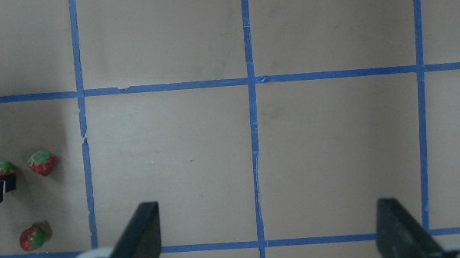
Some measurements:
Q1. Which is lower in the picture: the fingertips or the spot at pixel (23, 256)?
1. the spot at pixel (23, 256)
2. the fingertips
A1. 1. the spot at pixel (23, 256)

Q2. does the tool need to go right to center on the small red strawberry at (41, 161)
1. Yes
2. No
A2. 2. No

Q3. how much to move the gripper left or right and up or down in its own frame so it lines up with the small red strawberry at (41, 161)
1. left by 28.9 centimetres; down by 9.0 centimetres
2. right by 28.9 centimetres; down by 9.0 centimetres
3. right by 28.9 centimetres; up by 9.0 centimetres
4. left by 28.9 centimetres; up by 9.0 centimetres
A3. 1. left by 28.9 centimetres; down by 9.0 centimetres

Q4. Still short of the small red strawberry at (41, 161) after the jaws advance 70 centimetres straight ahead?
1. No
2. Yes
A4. 1. No

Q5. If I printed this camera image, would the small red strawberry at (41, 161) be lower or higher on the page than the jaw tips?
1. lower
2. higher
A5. 2. higher

